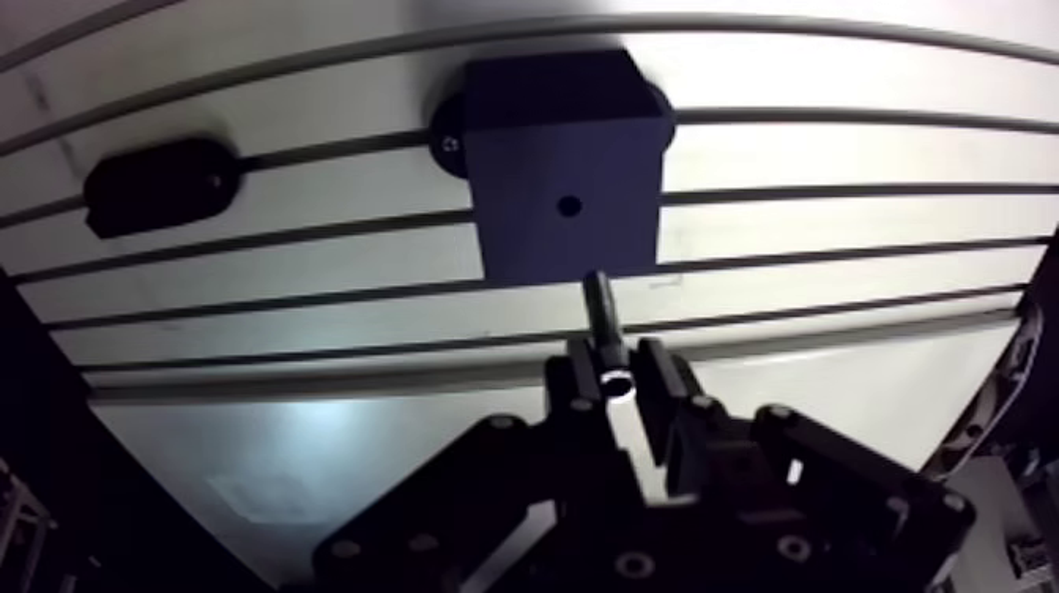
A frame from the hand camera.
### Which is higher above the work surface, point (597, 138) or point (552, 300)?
point (597, 138)

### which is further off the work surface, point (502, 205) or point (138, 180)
point (502, 205)

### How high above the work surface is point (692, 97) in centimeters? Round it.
0

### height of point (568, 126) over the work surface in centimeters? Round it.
7

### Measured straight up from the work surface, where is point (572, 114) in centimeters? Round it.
6

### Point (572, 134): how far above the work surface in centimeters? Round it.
7

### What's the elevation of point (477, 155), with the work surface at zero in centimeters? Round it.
7

